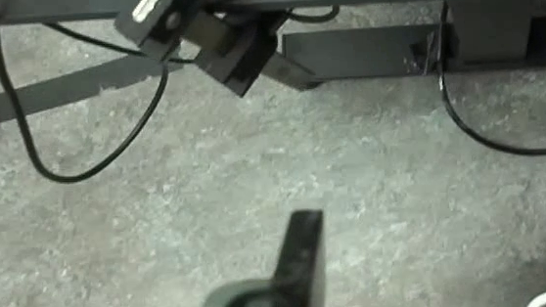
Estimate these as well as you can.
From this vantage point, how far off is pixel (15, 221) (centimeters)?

The camera is 131.0 cm from pixel (15, 221).

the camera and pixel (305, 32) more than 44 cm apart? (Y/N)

Y.

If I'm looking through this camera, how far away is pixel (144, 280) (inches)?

Close to 47.9 in.

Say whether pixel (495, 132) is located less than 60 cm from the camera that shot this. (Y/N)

N.

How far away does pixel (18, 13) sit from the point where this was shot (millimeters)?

I'd estimate 399 mm.

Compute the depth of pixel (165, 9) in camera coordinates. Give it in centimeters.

I'd say 32.8 cm.

